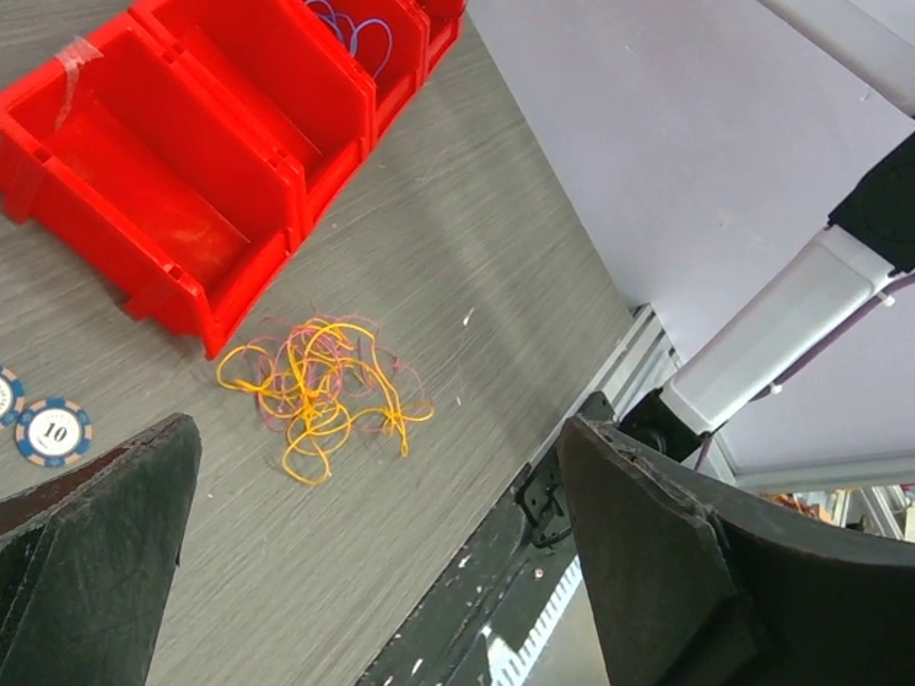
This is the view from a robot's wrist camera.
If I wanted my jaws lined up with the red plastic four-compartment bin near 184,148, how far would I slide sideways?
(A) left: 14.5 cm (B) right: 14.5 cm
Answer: A
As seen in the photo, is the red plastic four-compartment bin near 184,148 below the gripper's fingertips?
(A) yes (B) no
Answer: B
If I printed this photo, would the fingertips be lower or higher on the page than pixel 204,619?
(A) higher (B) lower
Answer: A
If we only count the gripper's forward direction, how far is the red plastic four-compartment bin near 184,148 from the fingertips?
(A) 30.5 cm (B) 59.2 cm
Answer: A
